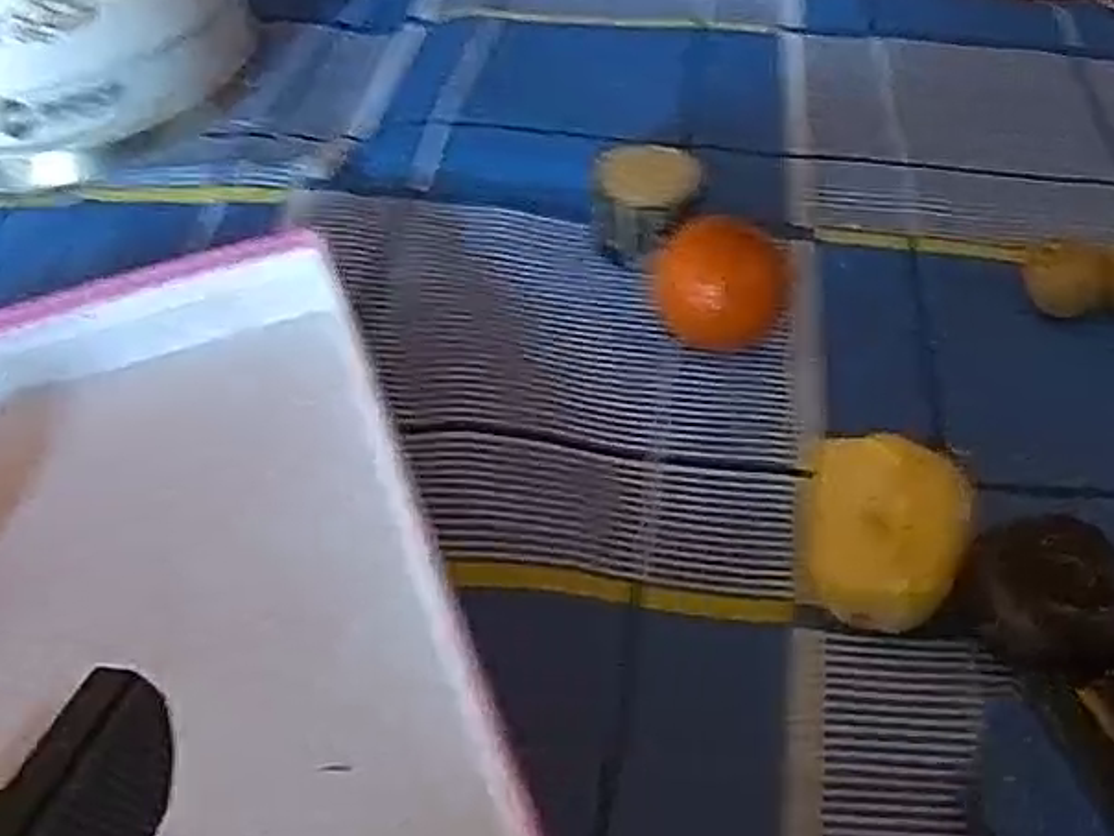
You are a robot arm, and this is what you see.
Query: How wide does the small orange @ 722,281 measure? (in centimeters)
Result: About 3.8 cm.
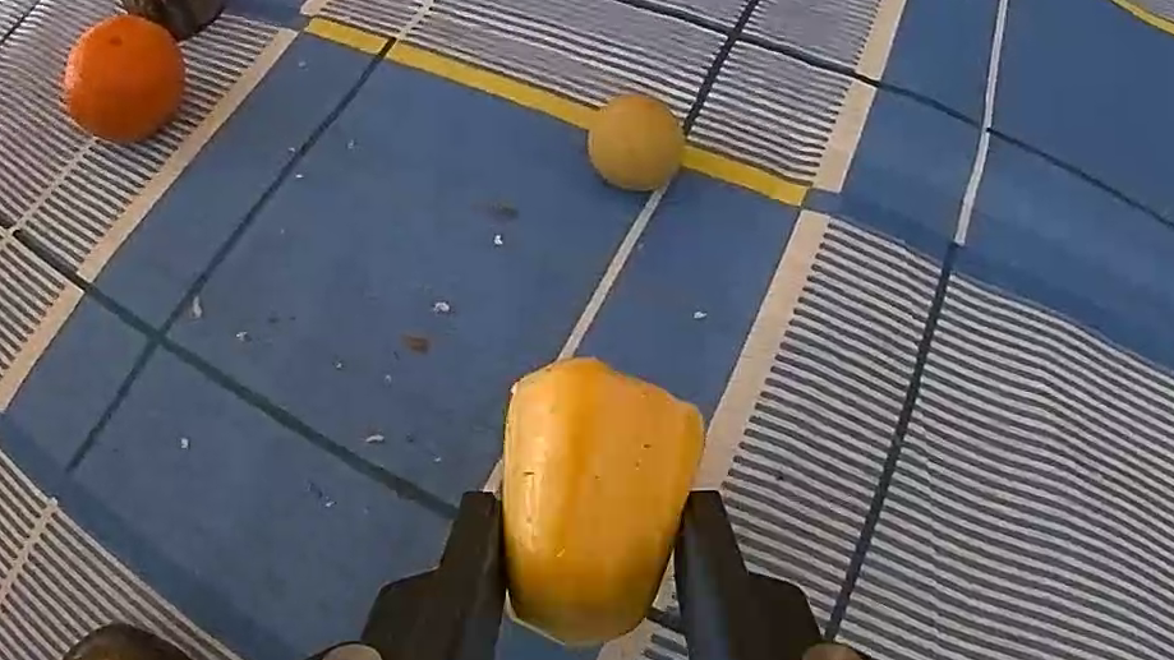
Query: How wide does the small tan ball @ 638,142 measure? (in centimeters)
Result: About 2.3 cm.
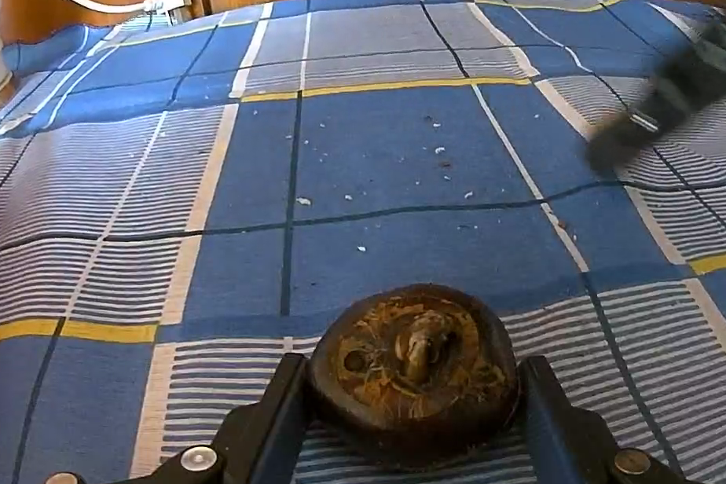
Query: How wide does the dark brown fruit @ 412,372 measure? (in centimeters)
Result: About 4.5 cm.
